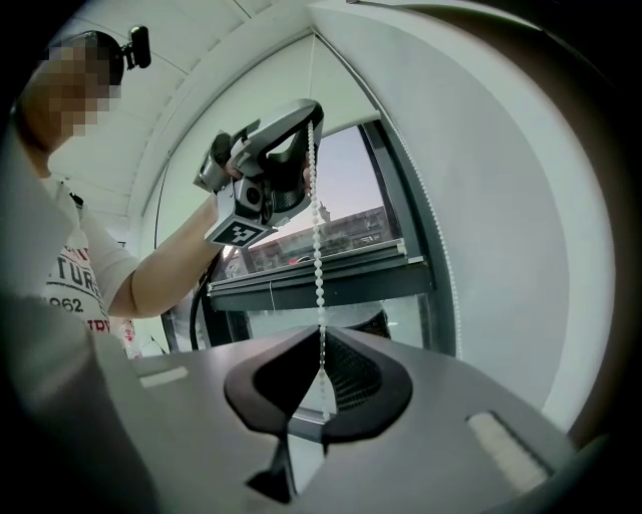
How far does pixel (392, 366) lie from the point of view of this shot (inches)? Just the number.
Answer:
2.0
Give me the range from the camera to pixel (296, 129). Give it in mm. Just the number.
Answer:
126
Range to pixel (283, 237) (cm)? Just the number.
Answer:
50.7
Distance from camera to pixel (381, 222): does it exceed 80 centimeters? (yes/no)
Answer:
no
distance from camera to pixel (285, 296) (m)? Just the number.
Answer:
0.438
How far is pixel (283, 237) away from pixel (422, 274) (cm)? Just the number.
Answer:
42.8
